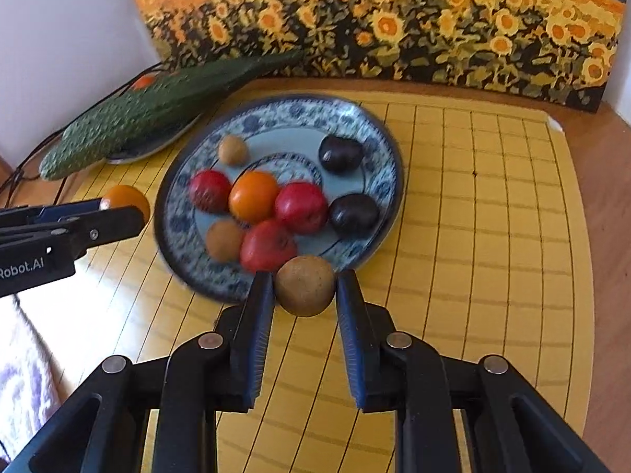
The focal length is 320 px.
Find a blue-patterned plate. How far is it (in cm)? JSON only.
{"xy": [284, 130], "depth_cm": 25.5}
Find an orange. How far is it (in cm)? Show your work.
Pixel: (252, 193)
Edges: (247, 223), (258, 171)
Size in pixels = √((258 − 247)² + (223 − 171)²) = 53 px
True size ≈ 3.2 cm
Distance from the camera = focal length × true size ÷ size in pixels = 320 × 3.2 ÷ 53 = 19.3 cm
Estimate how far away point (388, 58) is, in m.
0.266
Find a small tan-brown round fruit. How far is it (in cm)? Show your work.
Pixel: (304, 283)
Edges: (304, 255), (304, 317)
Size in pixels = 317 − 255 = 62 px
True size ≈ 2.3 cm
Distance from the camera = focal length × true size ÷ size in pixels = 320 × 2.3 ÷ 62 = 11.9 cm
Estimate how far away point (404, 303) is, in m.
0.165
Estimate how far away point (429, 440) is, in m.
0.044
